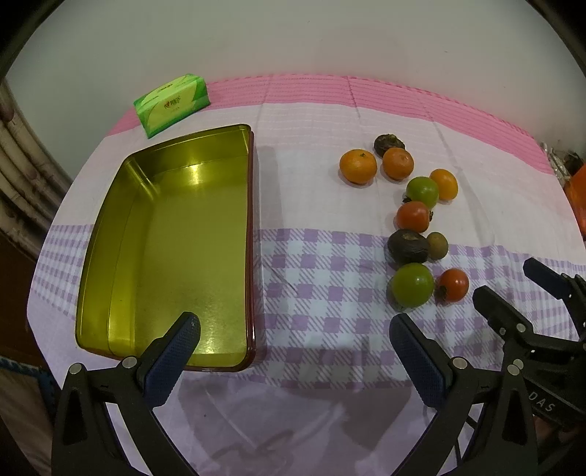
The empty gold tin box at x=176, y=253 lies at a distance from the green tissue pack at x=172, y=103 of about 282 mm.
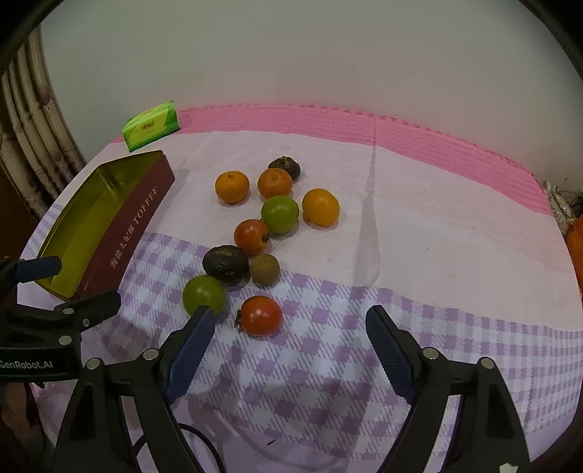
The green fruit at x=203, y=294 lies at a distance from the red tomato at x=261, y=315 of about 46 mm.
